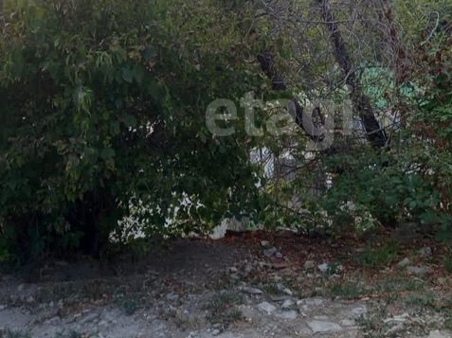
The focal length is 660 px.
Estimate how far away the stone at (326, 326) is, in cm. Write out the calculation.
Opposite edges: (307, 325), (341, 327)
True span ~ 22.8 cm
Span in the image = sqrt((341 - 307)**2 + (327 - 325)**2) = 34 px
Depth = focal length * true span / span in the image = 660 * 22.8 / 34 = 442.6 cm
